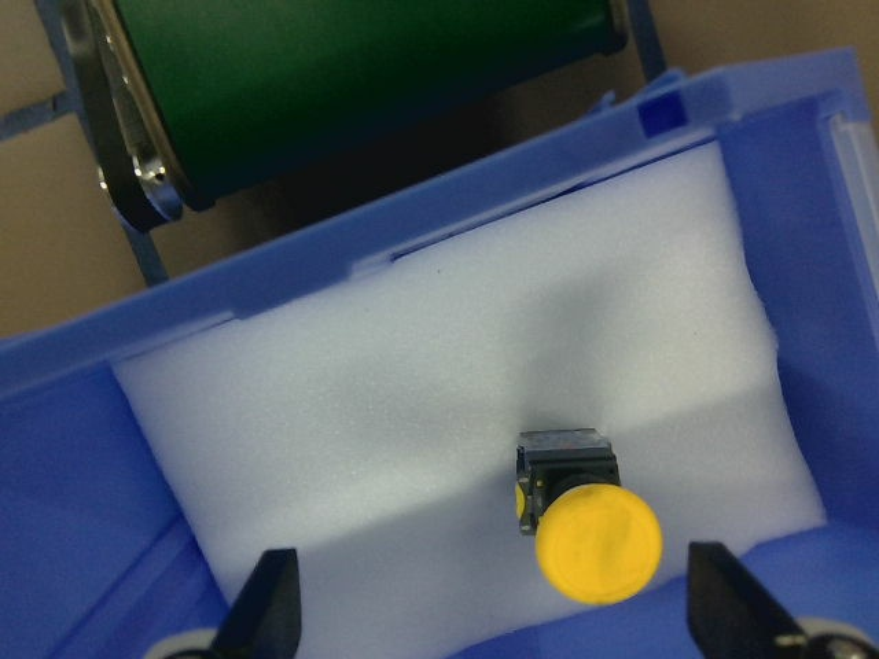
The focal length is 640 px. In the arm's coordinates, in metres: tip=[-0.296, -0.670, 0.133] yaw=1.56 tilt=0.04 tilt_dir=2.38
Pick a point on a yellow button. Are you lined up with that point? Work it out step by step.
Yellow button: pixel (599, 536)
Where the gripper would land: (465, 445)
Error right in the image ≈ 0.036 m
Error up in the image ≈ -0.009 m
Image right, in the arm's axes = (cos(yaw), sin(yaw)) = (cos(1.56), sin(1.56)) = (0.011, 1.000)
Image up, in the arm's axes = (-sin(yaw), cos(yaw)) = (-1.000, 0.011)
Move = error right × image right + error up × image up = 0.036 × (0.011, 1.000) + (-0.009) × (-1.000, 0.011) = (0.009, 0.036) m
Goal = tip + move = (-0.296, -0.670) + (0.009, 0.036) = (-0.287, -0.634) m
Distance to move = √(0.009² + 0.036²) = 0.037 m
Lined up (within 0.02 m)? 0.037 ≥ 0.02, so no
